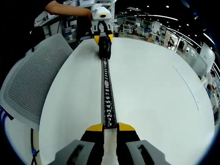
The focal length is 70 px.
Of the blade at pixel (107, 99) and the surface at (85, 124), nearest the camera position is the surface at (85, 124).
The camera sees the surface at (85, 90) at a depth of 17cm.
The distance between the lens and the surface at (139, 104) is 15cm.
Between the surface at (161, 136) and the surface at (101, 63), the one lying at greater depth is the surface at (101, 63).
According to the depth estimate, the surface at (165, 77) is 23cm from the camera.
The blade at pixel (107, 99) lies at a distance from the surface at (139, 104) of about 7cm.
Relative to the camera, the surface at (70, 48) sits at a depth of 35cm.
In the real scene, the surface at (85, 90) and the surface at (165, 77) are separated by 29cm, point to point.
